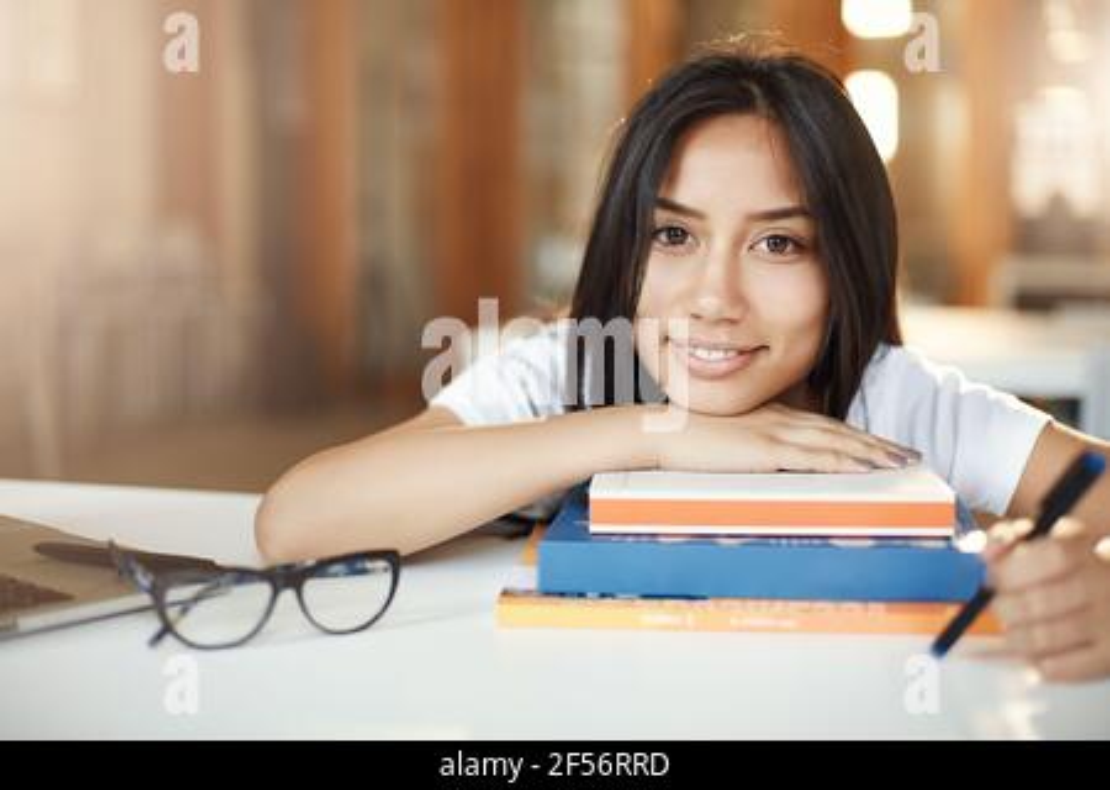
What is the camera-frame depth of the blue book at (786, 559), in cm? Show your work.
Edges: (537, 545), (980, 556)
Real size parallel to the image plane: about 24.5 cm
Size in pixels = sqrt((980 - 537)^2 + (556 - 545)^2) = 443 px
Focal length: about 2130 px
Depth = focal length * real size / size in pixels = 2130 * 24.5 / 443 = 117.8 cm
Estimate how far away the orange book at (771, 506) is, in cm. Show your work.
Edges: (589, 501), (956, 501)
Real size parallel to the image plane: about 20.5 cm
Size in pixels = 956 - 589 = 367 px
Depth = focal length * real size / size in pixels = 2130 * 20.5 / 367 = 119.0 cm
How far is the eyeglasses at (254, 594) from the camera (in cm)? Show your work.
Edges: (113, 565), (401, 571)
Real size parallel to the image plane: about 16.1 cm
Size in pixels = sqrt((401 - 113)^2 + (571 - 565)^2) = 288 px
Depth = focal length * real size / size in pixels = 2130 * 16.1 / 288 = 119.1 cm
